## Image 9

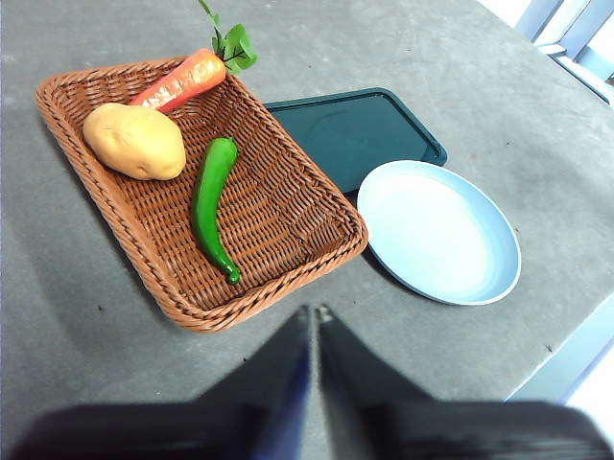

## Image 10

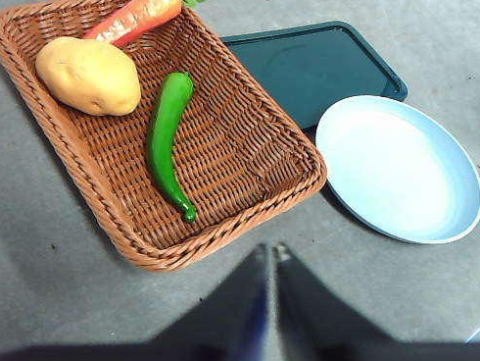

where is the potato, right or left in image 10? left
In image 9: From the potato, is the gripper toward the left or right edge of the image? right
